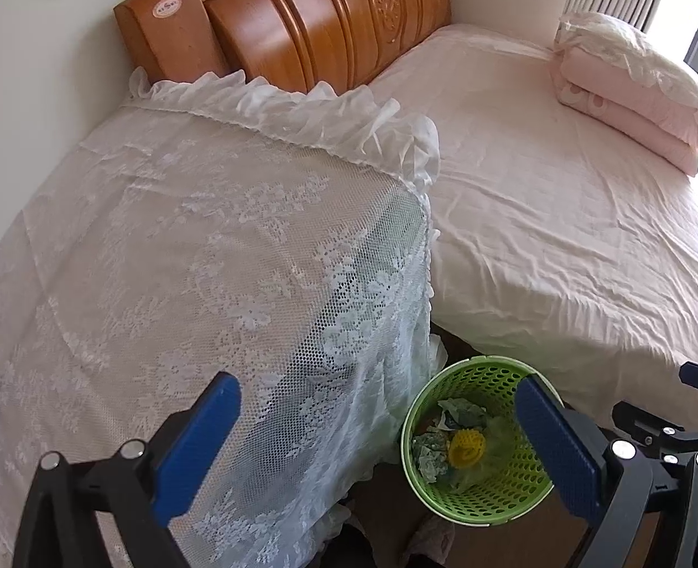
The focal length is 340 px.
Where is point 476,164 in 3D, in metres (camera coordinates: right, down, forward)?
(0.301, -0.289, 0.741)

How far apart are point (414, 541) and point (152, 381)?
2.978 ft

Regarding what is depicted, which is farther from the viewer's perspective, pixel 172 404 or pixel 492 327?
pixel 492 327

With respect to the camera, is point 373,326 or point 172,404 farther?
point 373,326

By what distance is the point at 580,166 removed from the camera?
29.10 inches

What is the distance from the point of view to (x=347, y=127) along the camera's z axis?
1.041ft

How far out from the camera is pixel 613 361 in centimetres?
50.3

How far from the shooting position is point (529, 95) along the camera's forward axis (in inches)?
35.89

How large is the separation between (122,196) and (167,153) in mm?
76

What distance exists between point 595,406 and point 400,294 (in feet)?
2.07

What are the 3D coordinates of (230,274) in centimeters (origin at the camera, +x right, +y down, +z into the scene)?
(-9.4, -0.7, 25.8)

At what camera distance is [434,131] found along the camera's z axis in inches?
12.73

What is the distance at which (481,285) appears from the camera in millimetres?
595

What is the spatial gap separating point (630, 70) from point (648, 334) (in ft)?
2.71

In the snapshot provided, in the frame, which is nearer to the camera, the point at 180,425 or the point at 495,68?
the point at 180,425

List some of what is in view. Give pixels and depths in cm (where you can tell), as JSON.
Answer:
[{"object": "lace cloth", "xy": [190, 270]}, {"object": "wooden headboard", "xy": [317, 21], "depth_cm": 62.8}]

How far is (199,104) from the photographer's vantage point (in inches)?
15.29

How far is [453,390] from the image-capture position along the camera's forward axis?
2.026ft
